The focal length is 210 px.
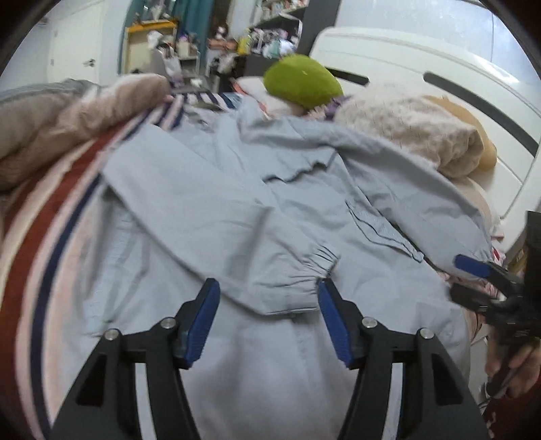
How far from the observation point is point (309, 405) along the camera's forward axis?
0.374ft

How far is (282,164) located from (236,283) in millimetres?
285

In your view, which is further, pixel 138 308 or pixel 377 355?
pixel 138 308

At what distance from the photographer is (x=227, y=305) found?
0.173m

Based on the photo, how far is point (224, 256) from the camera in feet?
0.577

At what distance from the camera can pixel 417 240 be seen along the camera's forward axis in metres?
0.286

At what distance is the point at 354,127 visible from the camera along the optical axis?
38.1 centimetres

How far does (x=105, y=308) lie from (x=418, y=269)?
1.270 ft

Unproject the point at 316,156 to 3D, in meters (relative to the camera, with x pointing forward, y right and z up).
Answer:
(0.386, 0.093, 0.143)

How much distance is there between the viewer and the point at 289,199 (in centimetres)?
30.8

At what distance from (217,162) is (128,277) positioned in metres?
0.262

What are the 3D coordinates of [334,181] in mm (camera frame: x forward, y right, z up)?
(361, 119, 87)

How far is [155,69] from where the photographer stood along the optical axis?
3.612 ft

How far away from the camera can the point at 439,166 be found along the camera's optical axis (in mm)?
327

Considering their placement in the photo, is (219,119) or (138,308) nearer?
(138,308)

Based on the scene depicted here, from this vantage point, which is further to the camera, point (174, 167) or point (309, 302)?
point (174, 167)

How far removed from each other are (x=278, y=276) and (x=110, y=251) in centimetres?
19.1

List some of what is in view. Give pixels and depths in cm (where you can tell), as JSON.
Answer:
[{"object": "cream knitted blanket", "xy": [416, 132], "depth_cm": 31.4}, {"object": "striped bedsheet", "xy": [44, 237]}, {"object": "green cushion", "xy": [300, 81], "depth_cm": 65.1}, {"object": "pink-beige duvet", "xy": [68, 114]}, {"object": "gathered cuff", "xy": [304, 270], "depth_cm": 17.6}, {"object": "large light blue shirt", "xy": [236, 189], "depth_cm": 21.4}]
